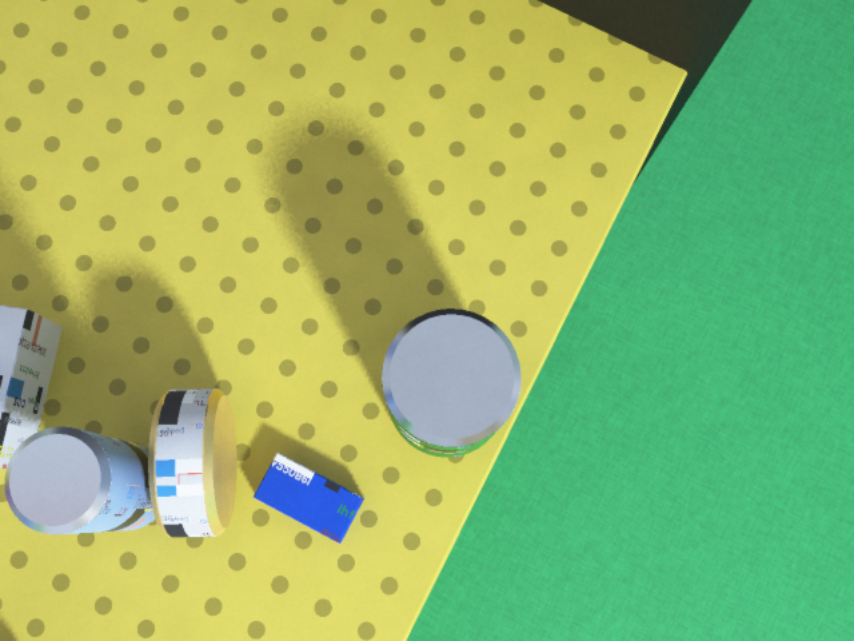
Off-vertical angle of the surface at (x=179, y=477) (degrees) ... 76
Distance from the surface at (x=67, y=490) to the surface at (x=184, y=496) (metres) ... 0.071
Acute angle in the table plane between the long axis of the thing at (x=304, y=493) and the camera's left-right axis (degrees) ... 27
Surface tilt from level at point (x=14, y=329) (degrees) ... 1
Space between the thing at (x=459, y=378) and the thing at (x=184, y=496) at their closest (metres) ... 0.094
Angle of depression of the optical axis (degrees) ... 79
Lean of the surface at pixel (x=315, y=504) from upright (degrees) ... 90
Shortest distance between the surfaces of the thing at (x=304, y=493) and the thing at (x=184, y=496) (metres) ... 0.012
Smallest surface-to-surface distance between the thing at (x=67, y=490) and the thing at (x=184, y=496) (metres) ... 0.006
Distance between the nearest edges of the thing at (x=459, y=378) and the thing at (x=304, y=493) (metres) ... 0.043
